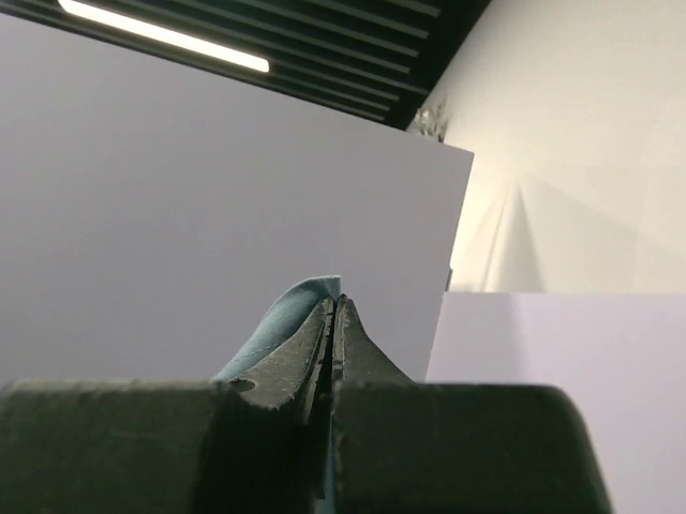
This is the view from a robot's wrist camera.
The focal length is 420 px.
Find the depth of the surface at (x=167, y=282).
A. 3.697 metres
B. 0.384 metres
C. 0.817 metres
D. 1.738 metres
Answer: C
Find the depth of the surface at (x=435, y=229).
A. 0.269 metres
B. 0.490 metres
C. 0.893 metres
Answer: C
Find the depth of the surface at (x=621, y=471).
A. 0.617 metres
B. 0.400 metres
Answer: B
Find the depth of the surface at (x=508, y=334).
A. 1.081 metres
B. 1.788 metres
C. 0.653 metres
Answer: C
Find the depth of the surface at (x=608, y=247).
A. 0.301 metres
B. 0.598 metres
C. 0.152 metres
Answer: B
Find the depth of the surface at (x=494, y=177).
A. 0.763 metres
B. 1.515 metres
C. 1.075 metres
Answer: C
